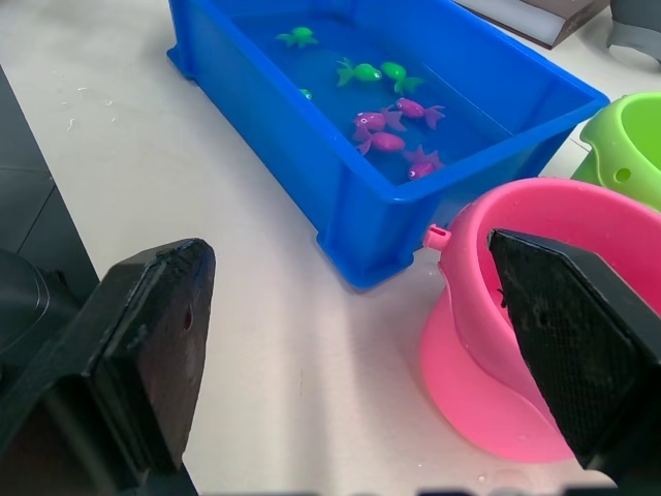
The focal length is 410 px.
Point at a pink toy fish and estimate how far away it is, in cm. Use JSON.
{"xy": [414, 111], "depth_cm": 32.9}
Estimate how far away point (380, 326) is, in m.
0.23
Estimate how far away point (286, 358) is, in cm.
21.2
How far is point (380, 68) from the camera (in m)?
0.36
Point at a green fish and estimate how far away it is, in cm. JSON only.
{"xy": [390, 69], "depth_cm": 35.9}
